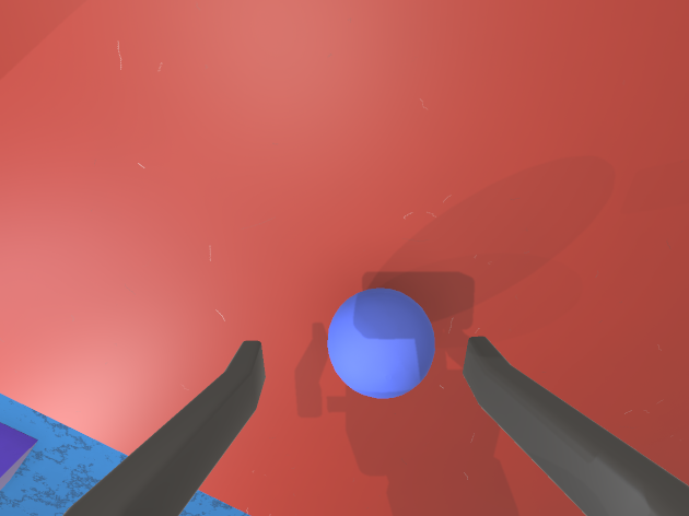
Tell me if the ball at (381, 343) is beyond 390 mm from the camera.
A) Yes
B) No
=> B
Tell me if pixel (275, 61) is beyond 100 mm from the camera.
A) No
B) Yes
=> B
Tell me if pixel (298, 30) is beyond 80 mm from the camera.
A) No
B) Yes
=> B
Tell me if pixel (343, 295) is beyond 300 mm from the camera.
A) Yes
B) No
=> B
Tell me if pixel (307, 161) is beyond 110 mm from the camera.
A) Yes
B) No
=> A
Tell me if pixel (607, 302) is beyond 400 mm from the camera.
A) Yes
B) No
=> B
